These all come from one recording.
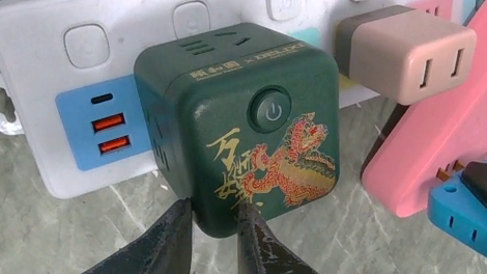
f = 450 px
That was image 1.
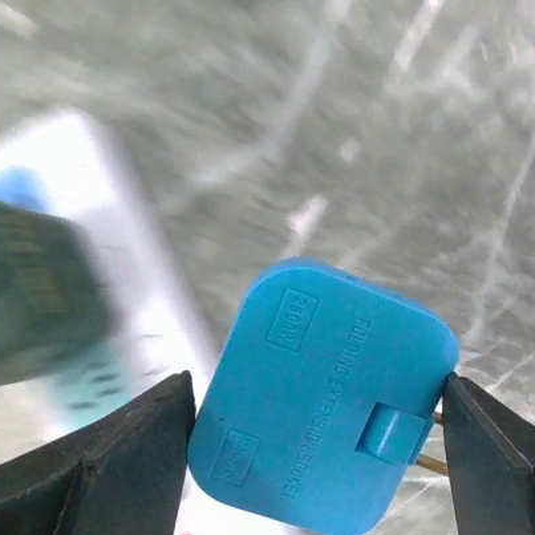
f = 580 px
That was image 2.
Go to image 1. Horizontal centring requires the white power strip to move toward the right.
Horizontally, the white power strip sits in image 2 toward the left.
